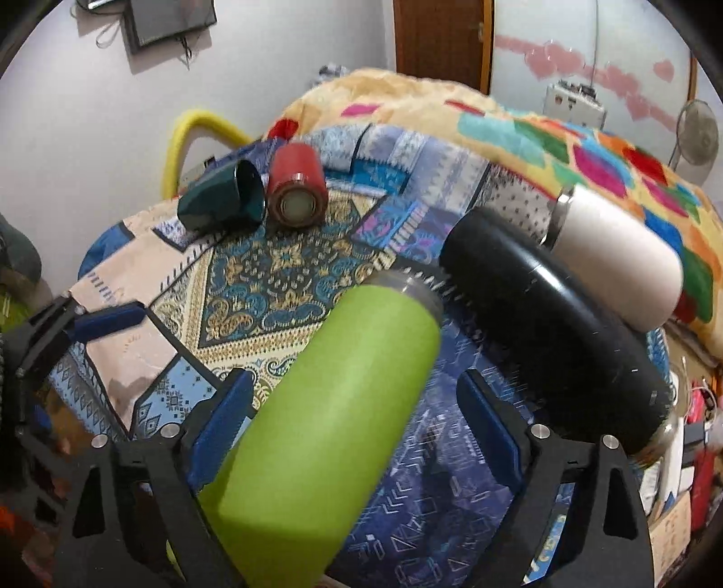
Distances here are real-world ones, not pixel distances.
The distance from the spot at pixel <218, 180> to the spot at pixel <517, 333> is 27.8 cm.
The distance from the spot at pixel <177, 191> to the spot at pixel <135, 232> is 80.8 cm.
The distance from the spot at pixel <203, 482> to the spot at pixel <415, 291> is 12.0 cm.
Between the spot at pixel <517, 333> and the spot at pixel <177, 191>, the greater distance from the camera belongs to the spot at pixel <177, 191>.
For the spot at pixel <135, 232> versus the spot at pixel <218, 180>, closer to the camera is the spot at pixel <218, 180>.
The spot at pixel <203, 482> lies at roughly 5.8 cm from the camera.
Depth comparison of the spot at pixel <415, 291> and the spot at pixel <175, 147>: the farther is the spot at pixel <175, 147>.
